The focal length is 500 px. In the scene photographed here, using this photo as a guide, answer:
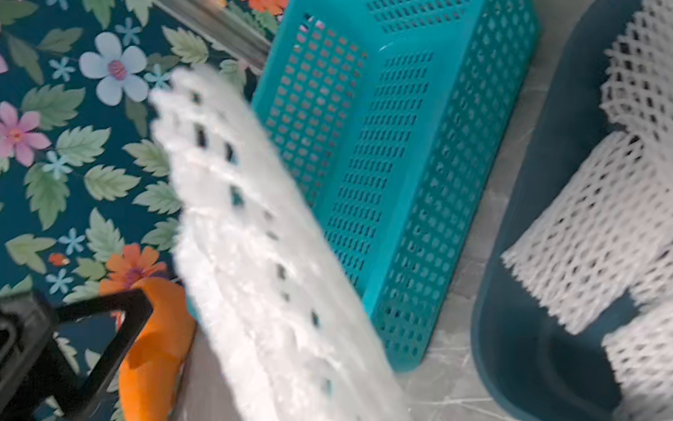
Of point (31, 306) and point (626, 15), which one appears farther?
point (626, 15)

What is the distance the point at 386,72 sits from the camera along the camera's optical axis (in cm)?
55.6

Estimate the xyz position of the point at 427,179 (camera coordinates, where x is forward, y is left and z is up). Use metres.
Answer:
(0.330, -0.060, 0.017)

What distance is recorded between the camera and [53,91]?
2.186ft

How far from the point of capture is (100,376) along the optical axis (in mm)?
263

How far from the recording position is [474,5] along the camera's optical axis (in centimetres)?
32.1

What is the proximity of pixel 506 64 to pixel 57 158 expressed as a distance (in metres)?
0.568

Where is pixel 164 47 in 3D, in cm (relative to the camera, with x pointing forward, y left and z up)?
(76.7, 25.3, 21.7)

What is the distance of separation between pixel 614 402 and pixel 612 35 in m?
0.200

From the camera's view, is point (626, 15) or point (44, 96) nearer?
point (626, 15)

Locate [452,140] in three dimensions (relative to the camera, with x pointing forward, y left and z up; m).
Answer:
(0.345, -0.078, 0.041)

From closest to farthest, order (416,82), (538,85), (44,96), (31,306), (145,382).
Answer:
1. (31,306)
2. (538,85)
3. (416,82)
4. (145,382)
5. (44,96)

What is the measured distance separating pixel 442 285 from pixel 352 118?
0.810 feet

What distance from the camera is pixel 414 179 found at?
30.6 centimetres

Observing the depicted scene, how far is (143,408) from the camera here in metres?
0.610

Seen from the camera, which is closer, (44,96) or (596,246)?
(596,246)

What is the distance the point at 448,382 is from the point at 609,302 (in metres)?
0.133

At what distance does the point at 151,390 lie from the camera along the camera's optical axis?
0.619m

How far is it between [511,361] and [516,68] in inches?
8.55

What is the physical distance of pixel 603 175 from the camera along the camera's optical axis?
27.3 cm

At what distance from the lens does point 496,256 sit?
0.962 ft

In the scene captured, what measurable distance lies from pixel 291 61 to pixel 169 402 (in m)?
0.441

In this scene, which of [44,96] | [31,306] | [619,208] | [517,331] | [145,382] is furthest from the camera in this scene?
[44,96]
